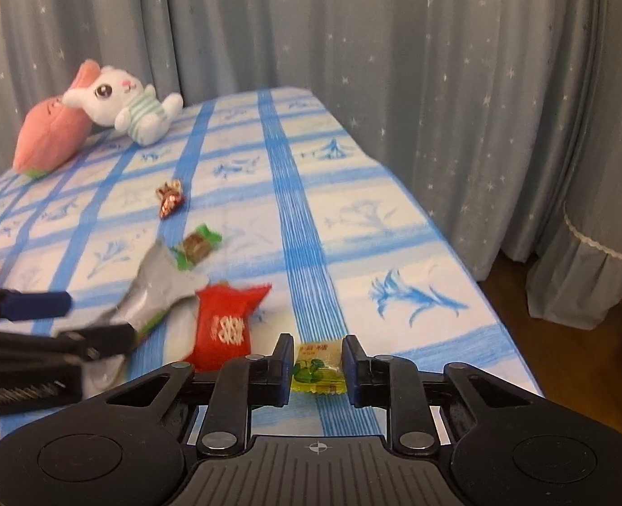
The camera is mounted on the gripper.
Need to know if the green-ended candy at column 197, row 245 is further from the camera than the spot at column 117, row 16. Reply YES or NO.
NO
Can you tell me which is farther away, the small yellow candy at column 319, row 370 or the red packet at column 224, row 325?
The red packet is the more distant one.
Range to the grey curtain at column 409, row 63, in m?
Close to 0.742 meters.
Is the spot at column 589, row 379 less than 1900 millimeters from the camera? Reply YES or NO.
YES
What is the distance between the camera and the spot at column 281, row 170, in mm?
Estimated at 358 millimeters.
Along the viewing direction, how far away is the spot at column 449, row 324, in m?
The depth is 0.195 meters.
